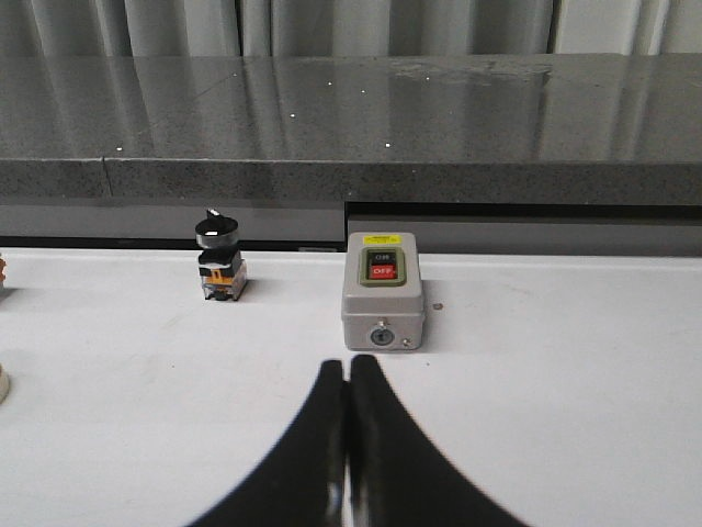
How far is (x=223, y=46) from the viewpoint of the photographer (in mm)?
1022

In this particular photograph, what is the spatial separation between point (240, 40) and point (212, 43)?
0.178ft

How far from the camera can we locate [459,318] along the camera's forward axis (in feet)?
1.399

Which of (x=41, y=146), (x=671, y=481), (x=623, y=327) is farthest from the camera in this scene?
(x=41, y=146)

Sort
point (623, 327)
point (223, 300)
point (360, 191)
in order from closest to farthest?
point (623, 327)
point (223, 300)
point (360, 191)

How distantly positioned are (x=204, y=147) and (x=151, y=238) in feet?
0.359

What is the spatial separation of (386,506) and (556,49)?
1091 millimetres

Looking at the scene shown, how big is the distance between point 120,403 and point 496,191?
340mm

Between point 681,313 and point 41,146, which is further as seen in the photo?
point 41,146

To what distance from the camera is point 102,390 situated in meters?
0.366

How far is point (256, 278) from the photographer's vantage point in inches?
19.26

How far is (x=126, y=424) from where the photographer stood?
1.112ft

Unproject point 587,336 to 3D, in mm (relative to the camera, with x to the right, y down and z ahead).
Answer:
(178, 64, 404)

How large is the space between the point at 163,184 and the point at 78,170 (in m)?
0.078

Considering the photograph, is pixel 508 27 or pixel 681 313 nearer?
pixel 681 313

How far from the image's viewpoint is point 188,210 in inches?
20.74

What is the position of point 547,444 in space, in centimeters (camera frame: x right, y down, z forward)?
(11.7, 11.2, 31.7)

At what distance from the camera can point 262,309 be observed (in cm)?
44.6

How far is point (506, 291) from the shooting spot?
459 millimetres

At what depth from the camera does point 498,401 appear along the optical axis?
34.8cm

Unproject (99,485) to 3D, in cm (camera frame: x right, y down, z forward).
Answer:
(-13.7, 12.9, 30.0)

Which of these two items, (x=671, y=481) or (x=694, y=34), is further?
(x=694, y=34)

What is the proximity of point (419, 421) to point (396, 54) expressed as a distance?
87.8 cm
